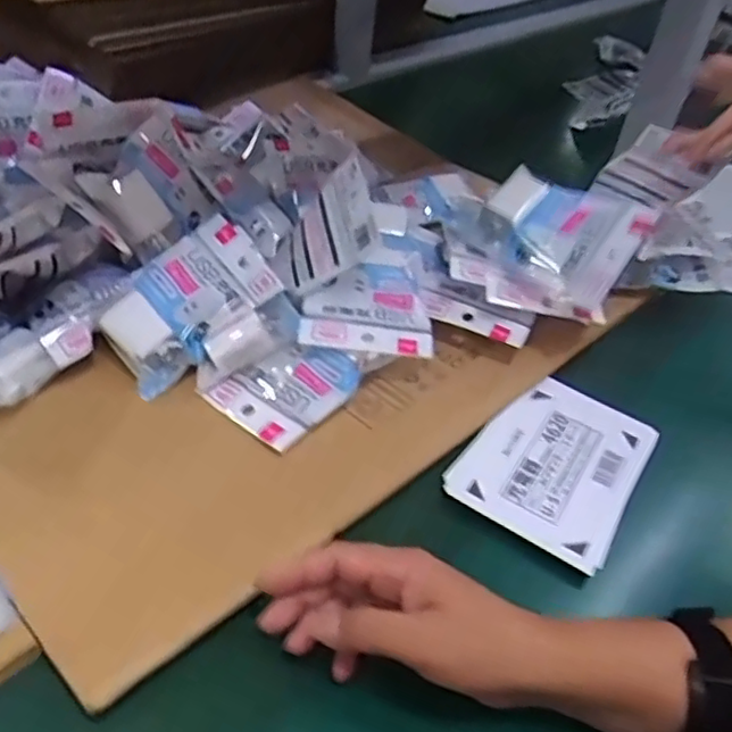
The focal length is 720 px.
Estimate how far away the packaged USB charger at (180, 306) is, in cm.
54.5
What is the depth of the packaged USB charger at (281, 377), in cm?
52.3
